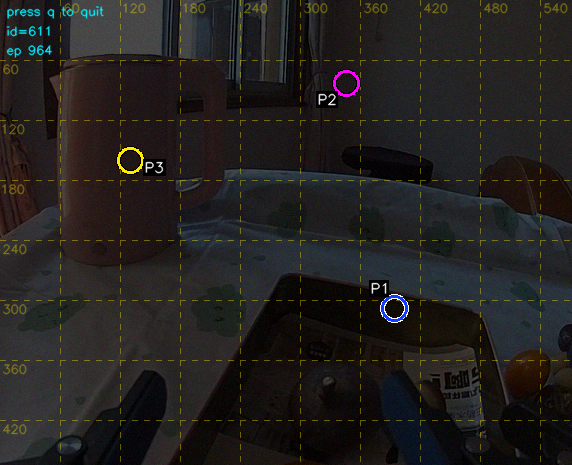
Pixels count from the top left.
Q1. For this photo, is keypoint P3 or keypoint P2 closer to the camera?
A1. keypoint P3

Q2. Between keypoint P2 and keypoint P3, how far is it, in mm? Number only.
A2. 2427

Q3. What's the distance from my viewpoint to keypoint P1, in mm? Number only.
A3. 227

